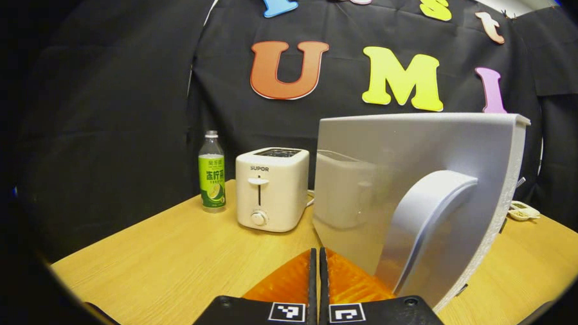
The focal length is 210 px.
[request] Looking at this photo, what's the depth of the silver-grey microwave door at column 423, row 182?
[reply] 9.5 cm
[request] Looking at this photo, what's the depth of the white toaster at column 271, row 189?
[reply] 36.1 cm
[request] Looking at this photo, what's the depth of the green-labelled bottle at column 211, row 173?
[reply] 43.6 cm
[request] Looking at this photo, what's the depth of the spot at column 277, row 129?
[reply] 79.1 cm
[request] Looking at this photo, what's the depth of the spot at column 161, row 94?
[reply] 65.8 cm
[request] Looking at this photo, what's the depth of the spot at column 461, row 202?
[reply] 7.8 cm
